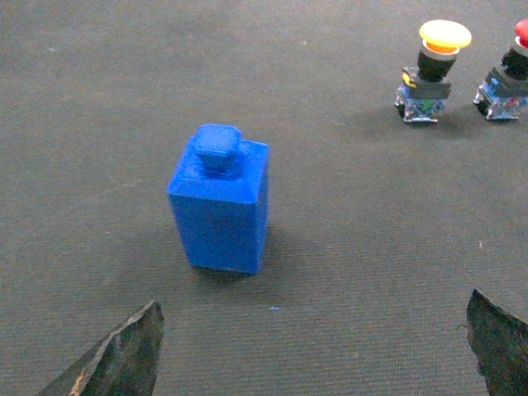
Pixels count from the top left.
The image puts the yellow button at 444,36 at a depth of 28.9 cm.
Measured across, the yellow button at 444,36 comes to 3.9 cm.
